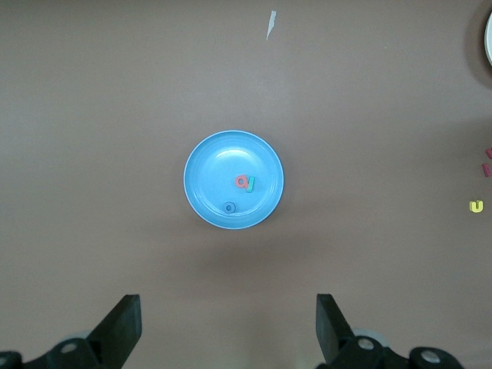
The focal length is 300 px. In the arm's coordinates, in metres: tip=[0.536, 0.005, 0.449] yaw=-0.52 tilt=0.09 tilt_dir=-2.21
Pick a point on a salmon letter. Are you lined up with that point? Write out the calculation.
Salmon letter: at (243, 182)
Where the gripper would land: (245, 179)
Offset right in the image ≈ -0.005 m
Offset up in the image ≈ -0.007 m
Image right, in the arm's axes = (cos(yaw), sin(yaw)) = (cos(-0.52), sin(-0.52)) = (0.868, -0.497)
Image up, in the arm's axes = (-sin(yaw), cos(yaw)) = (0.497, 0.868)
Move = offset right × image right + offset up × image up = -0.005 × (0.868, -0.497) + (-0.007) × (0.497, 0.868) = (-0.008, -0.004) m
Goal = tip + move = (0.536, 0.005) + (-0.008, -0.004) = (0.528, 0.001) m
Length of the move = √((-0.008)² + (-0.004)²) = 0.009 m
Lined up (within 0.02 m)? 0.009 < 0.02, so yes
